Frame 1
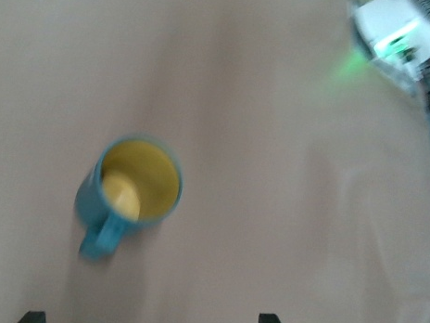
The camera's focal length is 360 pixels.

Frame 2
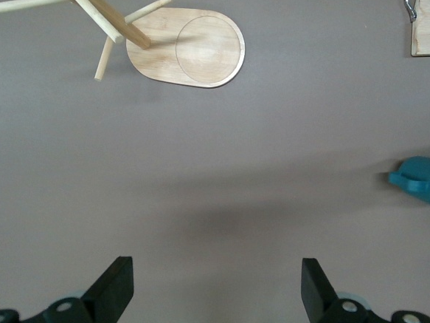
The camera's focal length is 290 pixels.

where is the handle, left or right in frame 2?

Right

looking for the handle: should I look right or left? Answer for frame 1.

Left

